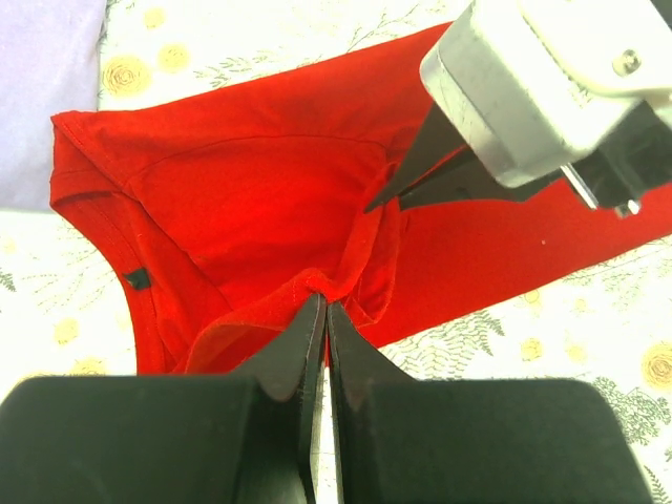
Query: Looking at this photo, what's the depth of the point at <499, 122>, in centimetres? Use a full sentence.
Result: From where the picture was taken, the point at <499, 122> is about 9.9 cm away.
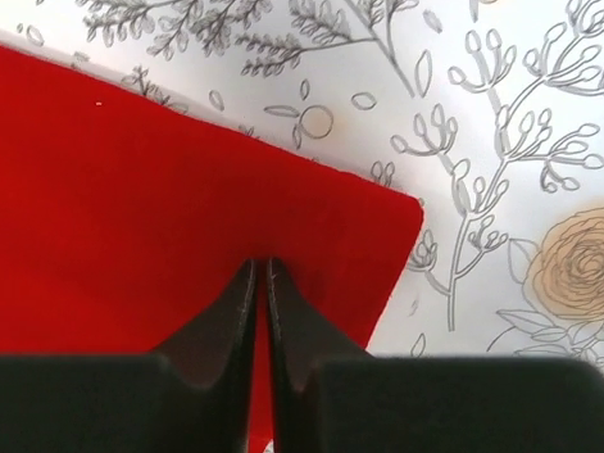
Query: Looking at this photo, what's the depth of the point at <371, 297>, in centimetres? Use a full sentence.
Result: From where the picture was taken, the point at <371, 297> is about 15.3 cm away.
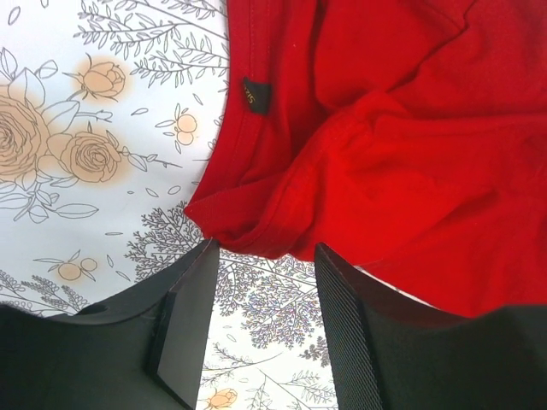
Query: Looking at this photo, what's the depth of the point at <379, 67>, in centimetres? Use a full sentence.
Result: From where the picture was taken, the point at <379, 67> is about 18.6 cm away.
